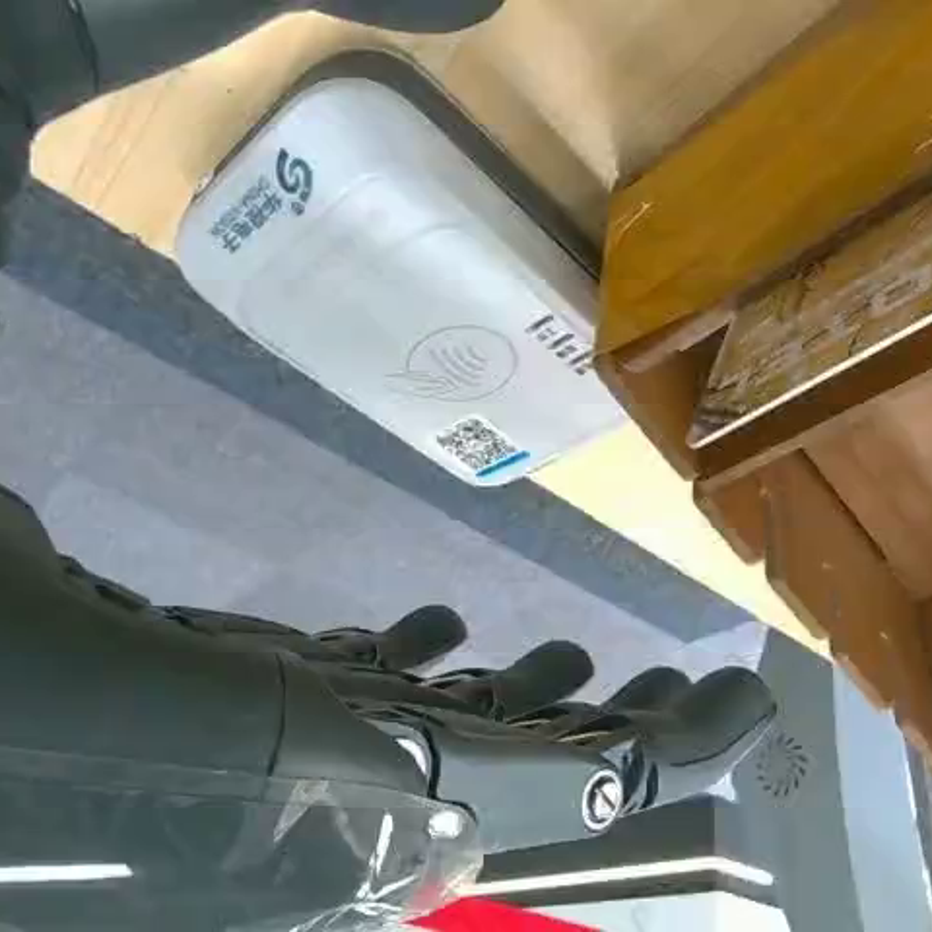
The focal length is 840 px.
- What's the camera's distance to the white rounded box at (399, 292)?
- about 21.1 centimeters
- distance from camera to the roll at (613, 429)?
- I don't see the roll anywhere in the frame.
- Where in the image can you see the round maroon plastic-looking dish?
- There isn't a round maroon plastic-looking dish in this view.
